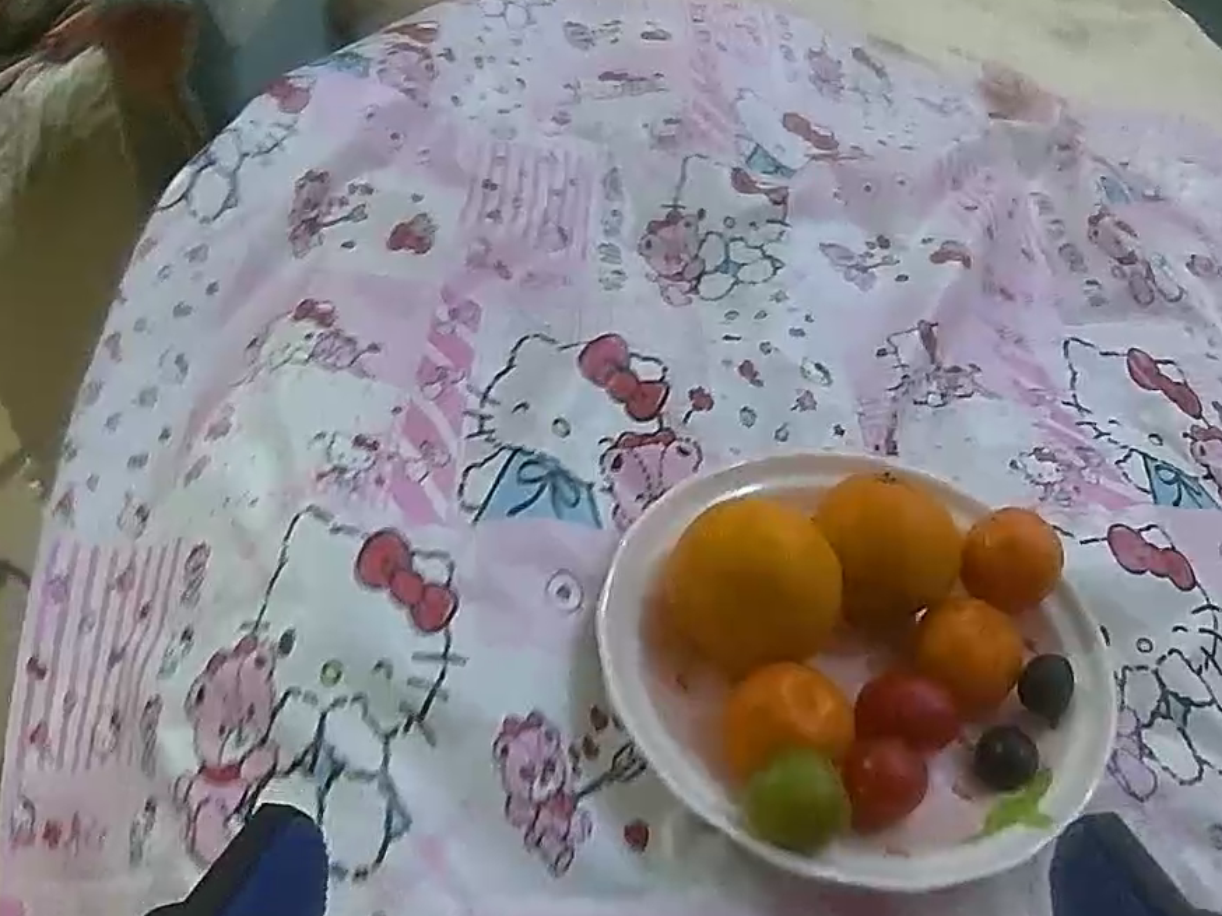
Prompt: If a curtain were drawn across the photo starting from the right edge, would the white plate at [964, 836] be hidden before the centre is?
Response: yes

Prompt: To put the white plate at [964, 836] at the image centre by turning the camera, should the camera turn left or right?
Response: right

